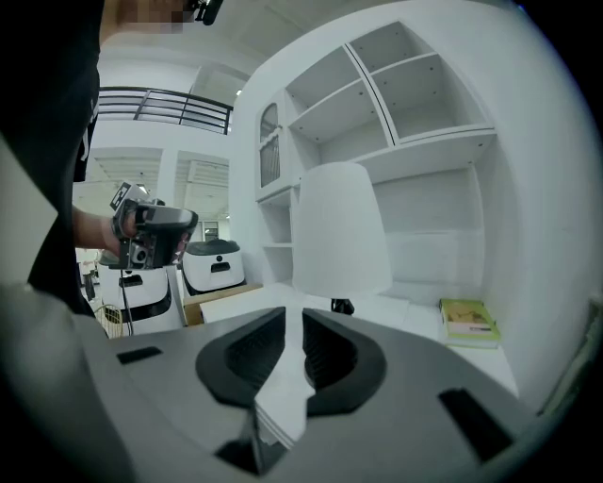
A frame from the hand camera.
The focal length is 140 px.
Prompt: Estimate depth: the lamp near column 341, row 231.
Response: About 16.2 cm.

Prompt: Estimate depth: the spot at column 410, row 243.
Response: About 48.4 cm.

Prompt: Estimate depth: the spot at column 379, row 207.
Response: About 56.4 cm.

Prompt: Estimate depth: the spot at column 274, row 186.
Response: About 64.9 cm.

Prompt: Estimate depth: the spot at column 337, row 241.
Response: About 16.1 cm.

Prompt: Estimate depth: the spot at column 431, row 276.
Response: About 42.7 cm.

